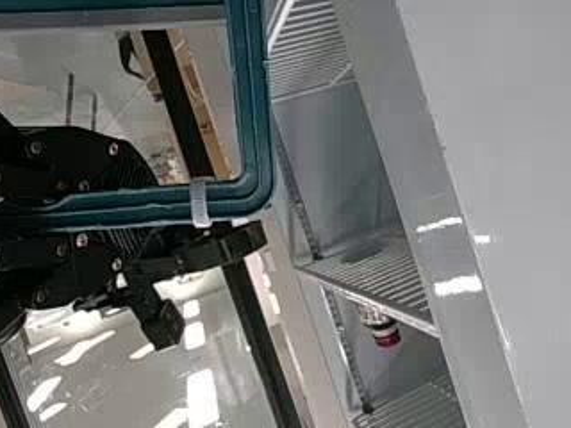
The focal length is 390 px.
Query: Point (x=463, y=327) is it farther from camera than point (x=407, y=47)? Reply YES or NO.
Result: YES
Query: How far into the scene is point (x=141, y=318), counting from the camera in inches?
Result: 17.9 inches
Query: How far into the scene is point (x=414, y=68), counting from the camera in inches?
Result: 6.2 inches
Query: Determine whether point (x=545, y=116) is positioned farther from the camera than point (x=70, y=336). Reply YES or NO.
Result: NO
Query: Please report the distance between the lens and point (x=536, y=341). I need it in inches.
Result: 6.7 inches
Query: Estimate the real-world distance between point (x=407, y=47) and point (x=536, y=341). I need it in inches.
Result: 5.5 inches
Query: Could you tell me how far apart point (x=545, y=116) and point (x=70, y=336) really are in inches?
Result: 32.4 inches
